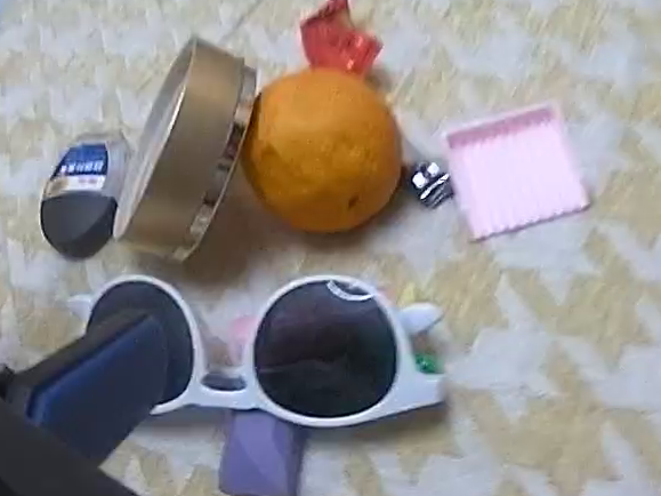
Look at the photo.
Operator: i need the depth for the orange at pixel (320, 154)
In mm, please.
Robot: 264 mm
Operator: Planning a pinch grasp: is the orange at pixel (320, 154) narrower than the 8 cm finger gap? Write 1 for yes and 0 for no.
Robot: 1
